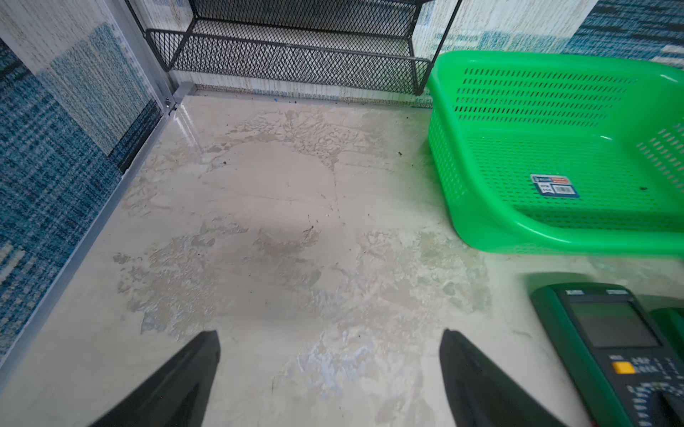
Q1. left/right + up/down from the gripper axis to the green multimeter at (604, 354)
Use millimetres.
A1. 219 millimetres right, 98 millimetres down

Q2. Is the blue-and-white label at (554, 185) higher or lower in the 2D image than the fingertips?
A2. higher

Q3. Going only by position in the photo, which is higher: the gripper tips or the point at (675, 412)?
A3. the gripper tips

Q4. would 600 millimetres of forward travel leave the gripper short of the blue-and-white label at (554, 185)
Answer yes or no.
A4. no

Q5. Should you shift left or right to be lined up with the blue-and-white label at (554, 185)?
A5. right

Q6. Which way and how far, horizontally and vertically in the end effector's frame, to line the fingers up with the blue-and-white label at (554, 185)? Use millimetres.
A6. 297 millimetres right, 31 millimetres down

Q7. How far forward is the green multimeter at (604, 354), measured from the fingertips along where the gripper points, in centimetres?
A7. approximately 6.0 centimetres

